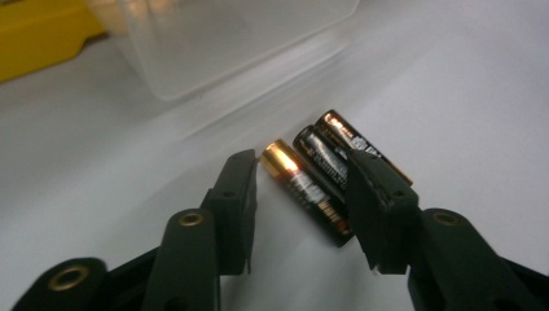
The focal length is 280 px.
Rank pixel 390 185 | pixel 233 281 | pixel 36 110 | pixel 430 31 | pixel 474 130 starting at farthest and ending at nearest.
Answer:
1. pixel 430 31
2. pixel 474 130
3. pixel 36 110
4. pixel 233 281
5. pixel 390 185

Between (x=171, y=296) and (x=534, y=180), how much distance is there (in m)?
0.18

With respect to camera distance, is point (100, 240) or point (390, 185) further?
point (100, 240)

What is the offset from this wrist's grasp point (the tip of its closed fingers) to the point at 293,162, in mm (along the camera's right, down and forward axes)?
(-2, -5, 7)

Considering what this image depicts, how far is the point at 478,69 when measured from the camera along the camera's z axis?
181 mm

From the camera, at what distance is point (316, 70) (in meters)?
0.16

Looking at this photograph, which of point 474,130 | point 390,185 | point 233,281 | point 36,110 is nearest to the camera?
point 390,185

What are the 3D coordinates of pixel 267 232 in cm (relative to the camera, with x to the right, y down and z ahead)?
(-0.3, 3.1, 11.3)

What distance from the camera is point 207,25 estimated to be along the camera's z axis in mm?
166

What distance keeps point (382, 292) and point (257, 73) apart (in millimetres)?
119

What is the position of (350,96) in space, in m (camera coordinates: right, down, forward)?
(0.042, -0.033, 0.154)

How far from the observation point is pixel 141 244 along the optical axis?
4.12 inches

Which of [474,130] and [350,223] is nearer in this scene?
[350,223]

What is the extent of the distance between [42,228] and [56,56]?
8.4cm

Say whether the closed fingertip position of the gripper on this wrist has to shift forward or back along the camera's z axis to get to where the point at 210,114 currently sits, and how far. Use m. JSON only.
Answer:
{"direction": "forward", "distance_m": 0.022}

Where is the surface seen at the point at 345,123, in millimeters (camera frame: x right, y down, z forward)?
(32, -15, 129)

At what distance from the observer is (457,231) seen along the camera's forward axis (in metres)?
0.06

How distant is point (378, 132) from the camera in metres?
0.14

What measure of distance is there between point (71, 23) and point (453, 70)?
0.21 metres

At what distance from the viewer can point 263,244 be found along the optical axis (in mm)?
111

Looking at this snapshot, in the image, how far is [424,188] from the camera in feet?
0.44

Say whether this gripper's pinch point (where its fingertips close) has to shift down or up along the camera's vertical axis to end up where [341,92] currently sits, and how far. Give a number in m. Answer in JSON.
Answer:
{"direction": "up", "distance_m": 0.042}

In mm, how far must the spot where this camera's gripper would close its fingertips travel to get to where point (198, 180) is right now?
42

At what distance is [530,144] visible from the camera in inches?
6.15

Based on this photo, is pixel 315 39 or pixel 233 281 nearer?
pixel 233 281

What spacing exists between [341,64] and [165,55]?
0.10m

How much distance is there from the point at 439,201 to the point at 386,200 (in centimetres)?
7.8
